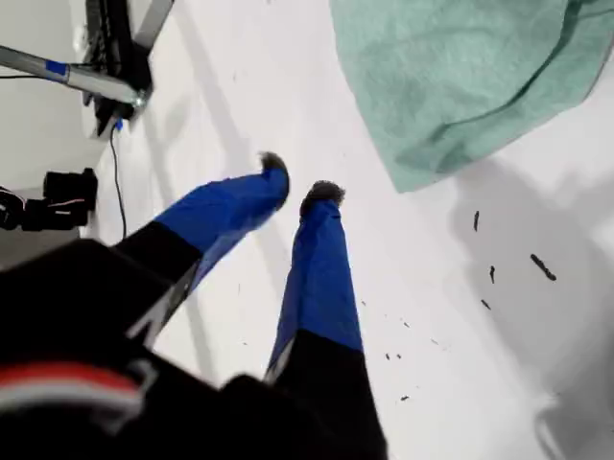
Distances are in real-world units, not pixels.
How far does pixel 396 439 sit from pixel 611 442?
120 mm

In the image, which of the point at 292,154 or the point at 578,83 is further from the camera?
the point at 292,154

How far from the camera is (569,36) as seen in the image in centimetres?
22.8

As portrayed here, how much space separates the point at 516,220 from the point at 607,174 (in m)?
0.045

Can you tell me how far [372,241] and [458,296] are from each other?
0.067 m

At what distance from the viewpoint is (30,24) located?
34.98 inches

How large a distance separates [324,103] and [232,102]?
12.0 centimetres

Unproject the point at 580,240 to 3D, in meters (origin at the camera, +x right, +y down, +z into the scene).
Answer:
(0.133, 0.005, 0.228)

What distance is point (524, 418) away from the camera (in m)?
0.244

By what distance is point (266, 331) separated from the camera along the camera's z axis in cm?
40.1

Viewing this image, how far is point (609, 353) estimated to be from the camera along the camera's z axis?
21.8cm

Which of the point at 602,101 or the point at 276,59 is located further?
the point at 276,59

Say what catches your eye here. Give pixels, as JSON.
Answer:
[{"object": "tshirt", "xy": [460, 78]}]

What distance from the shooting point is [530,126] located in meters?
0.245

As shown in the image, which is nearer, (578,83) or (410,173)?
(578,83)

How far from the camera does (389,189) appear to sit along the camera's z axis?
0.995 ft

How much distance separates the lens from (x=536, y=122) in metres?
0.242

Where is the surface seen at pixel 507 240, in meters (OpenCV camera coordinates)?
(0.107, 0.005, 0.251)
